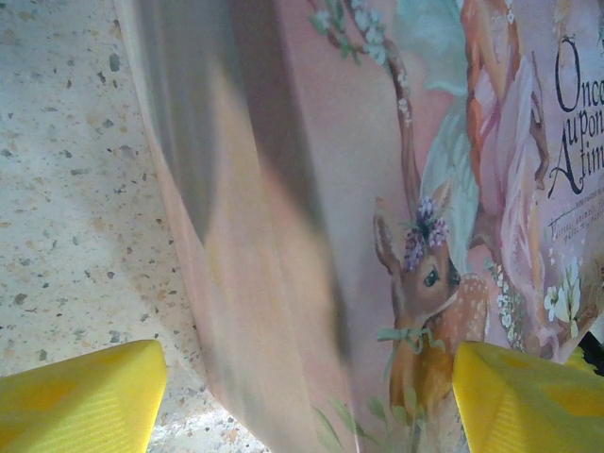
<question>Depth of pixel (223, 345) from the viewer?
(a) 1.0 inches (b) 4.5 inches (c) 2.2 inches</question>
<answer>b</answer>
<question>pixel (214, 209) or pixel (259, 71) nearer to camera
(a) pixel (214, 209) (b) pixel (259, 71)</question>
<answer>b</answer>
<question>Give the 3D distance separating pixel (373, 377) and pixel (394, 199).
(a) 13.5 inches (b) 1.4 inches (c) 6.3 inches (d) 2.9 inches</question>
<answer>b</answer>
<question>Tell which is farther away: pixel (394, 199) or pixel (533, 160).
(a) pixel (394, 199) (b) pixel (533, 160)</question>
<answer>b</answer>
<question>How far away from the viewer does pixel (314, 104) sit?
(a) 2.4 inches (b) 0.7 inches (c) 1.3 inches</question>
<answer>a</answer>
